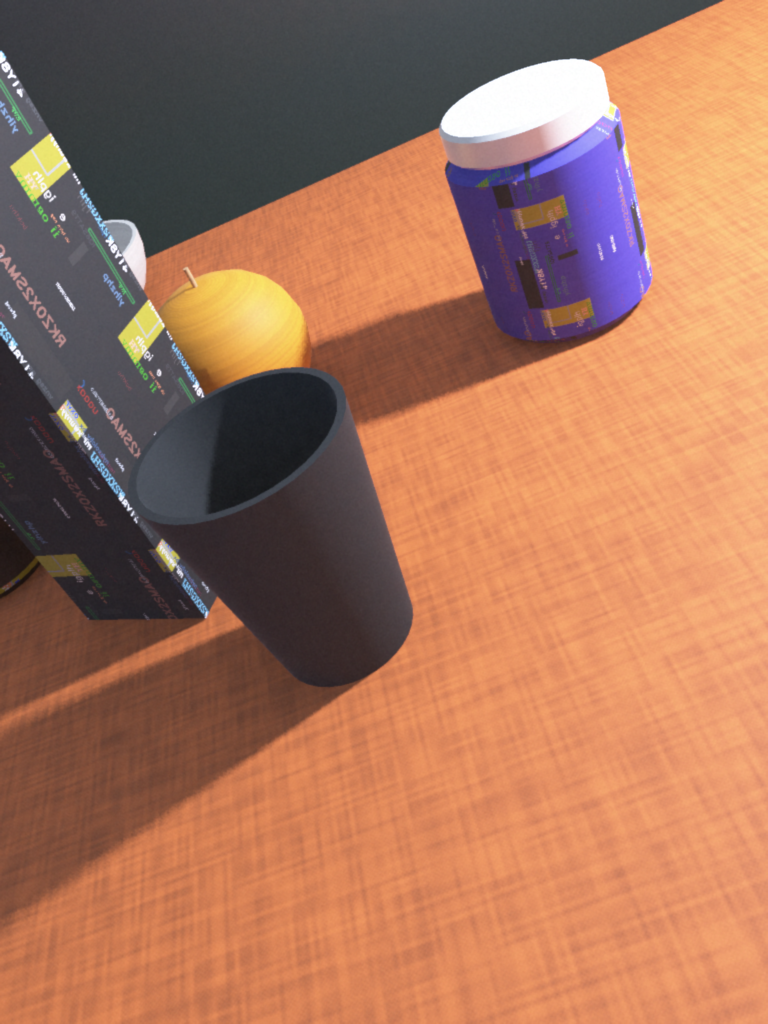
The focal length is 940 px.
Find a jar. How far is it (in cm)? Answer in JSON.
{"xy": [548, 201], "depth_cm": 39.6}
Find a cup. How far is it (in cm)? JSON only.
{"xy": [289, 537], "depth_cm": 28.2}
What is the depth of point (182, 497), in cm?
32.5
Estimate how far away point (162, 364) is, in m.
0.376
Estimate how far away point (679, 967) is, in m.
0.229
